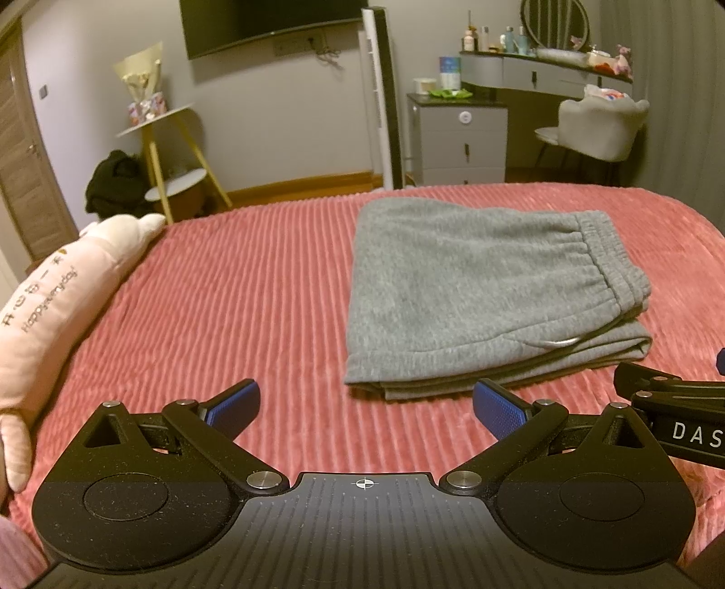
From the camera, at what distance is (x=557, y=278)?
289 mm

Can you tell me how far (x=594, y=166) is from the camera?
1.424 m

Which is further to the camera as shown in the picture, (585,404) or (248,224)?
(248,224)

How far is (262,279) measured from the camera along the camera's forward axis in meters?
0.428

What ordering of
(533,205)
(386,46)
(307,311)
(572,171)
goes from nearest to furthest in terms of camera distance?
(307,311)
(533,205)
(386,46)
(572,171)

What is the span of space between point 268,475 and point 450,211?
377mm

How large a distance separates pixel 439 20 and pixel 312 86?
75.7 cm

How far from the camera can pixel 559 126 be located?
1.109 m

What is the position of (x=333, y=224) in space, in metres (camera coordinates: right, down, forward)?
(-0.047, -0.113, 0.507)

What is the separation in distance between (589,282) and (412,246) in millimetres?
191

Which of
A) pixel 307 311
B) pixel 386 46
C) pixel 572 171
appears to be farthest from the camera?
pixel 572 171

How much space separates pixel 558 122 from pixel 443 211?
1.347 metres

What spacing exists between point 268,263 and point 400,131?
1.302 meters

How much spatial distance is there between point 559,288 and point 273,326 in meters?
0.301

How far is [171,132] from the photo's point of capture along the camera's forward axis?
5.155ft

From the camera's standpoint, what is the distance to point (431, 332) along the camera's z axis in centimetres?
28.2

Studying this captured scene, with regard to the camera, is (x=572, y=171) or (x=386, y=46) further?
(x=572, y=171)

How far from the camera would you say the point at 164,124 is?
5.027 feet

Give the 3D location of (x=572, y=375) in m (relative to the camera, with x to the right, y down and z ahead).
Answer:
(0.194, 0.072, 0.267)

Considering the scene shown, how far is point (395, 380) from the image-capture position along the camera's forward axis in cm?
25.5

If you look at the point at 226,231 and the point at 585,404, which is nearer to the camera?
the point at 585,404

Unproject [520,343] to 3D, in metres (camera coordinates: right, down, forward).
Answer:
(0.123, 0.036, 0.245)

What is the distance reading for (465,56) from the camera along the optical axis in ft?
4.022
